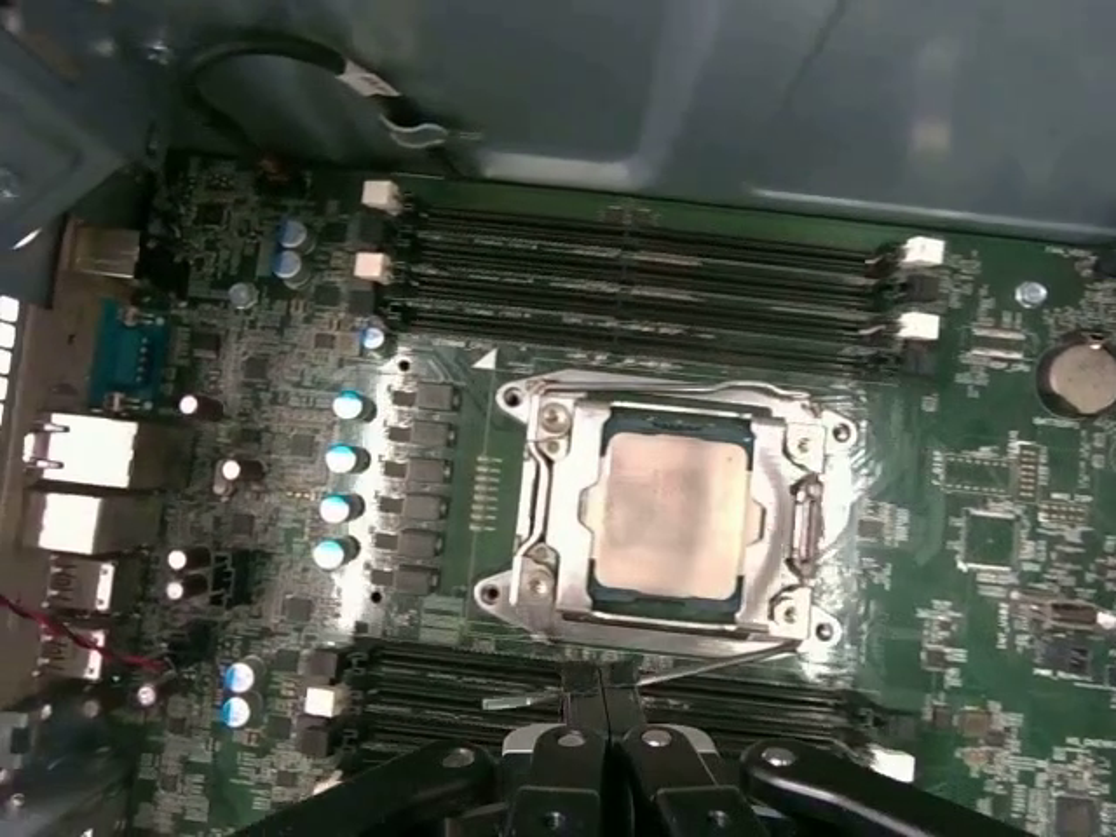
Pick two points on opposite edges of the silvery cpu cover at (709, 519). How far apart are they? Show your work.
True size ≈ 8.5 cm
Endpoints: (523, 500), (828, 532)
Size in the image = √((828 − 523)² + (532 − 500)²) = 307 px
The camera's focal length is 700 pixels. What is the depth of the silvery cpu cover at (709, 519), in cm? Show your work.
Distance from the camera = focal length × true size ÷ size in the image = 700 × 8.5 ÷ 307 = 19.4 cm
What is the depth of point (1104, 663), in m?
0.193
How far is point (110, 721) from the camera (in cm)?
19.2
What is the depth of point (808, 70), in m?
0.138
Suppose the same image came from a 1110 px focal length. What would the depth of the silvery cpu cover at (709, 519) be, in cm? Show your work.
Distance from the camera = focal length × true size ÷ size in the image = 1110 × 8.5 ÷ 307 = 30.7 cm
